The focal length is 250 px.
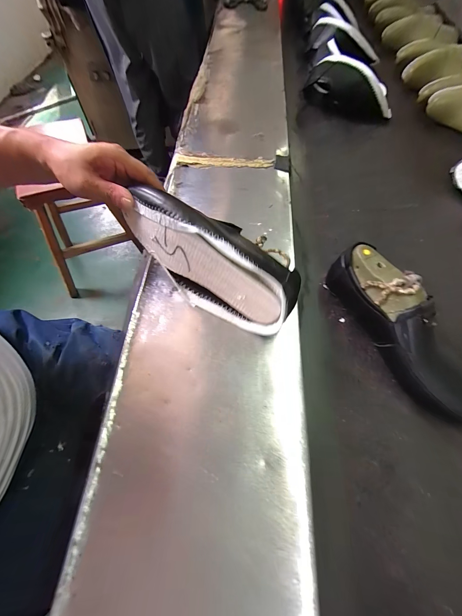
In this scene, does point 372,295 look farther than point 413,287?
Yes

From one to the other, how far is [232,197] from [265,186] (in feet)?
0.211

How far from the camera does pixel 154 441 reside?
0.277m

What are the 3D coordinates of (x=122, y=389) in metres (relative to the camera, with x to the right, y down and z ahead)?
(-0.128, 0.096, 0.297)

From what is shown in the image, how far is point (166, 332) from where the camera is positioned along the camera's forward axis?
1.084 ft

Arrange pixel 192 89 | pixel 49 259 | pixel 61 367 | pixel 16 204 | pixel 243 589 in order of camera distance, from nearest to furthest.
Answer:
pixel 243 589, pixel 61 367, pixel 192 89, pixel 49 259, pixel 16 204

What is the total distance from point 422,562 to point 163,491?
280 mm

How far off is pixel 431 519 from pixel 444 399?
13.4 cm

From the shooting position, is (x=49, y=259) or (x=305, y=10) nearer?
(x=305, y=10)

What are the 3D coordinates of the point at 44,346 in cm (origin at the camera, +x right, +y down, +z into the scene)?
(-31.3, 6.5, 42.3)

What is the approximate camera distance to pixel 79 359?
1.395 feet

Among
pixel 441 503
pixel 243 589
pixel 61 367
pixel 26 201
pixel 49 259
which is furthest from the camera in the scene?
pixel 49 259

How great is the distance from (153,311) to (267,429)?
0.206 meters

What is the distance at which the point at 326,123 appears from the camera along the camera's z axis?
0.639 meters

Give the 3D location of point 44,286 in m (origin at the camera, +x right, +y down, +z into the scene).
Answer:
(-0.876, -0.103, 1.186)

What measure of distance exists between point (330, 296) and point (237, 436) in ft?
0.846

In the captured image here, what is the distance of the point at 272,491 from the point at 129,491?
0.145m

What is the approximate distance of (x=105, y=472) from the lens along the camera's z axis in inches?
10.22

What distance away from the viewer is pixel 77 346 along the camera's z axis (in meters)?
0.436

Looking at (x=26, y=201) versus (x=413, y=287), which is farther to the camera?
(x=26, y=201)

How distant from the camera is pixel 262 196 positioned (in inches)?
17.94

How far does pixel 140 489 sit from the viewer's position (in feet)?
0.842

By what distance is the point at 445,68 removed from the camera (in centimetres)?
65.9
